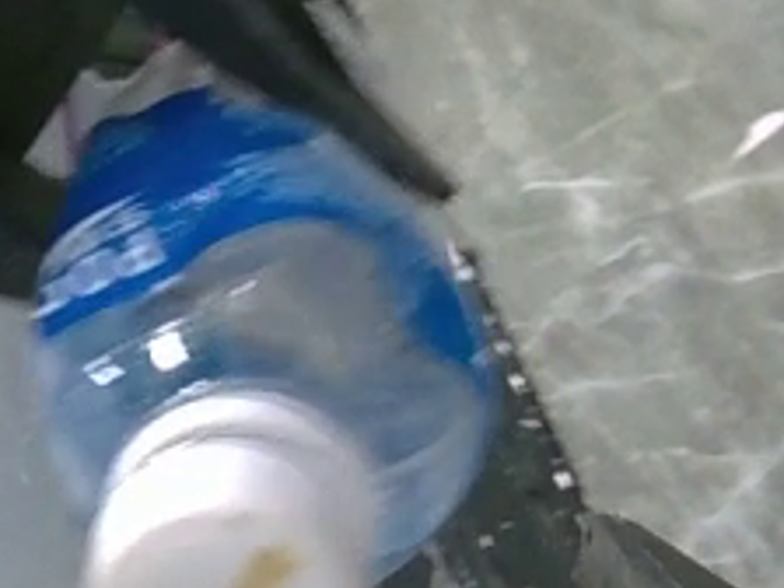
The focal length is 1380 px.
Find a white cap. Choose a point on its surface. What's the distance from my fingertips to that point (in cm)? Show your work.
Where the fingertips would meet: pixel (238, 542), depth: about 14.9 cm
White cap: pixel (229, 568), depth: about 13.9 cm
Forward = object depth - fingertip depth = 13.9 - 14.9 = -1.0 cm
Right of the fingertips: about -0.1 cm
Down from the fingertips: about 0.1 cm
Distance = sqrt(forward^2 + right^2 + down^2) = sqrt((-1.0)^2 + (-0.1)^2 + 0.1^2) = 1.0 cm
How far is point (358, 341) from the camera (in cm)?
18.1
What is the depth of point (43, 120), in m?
0.285
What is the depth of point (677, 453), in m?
0.437
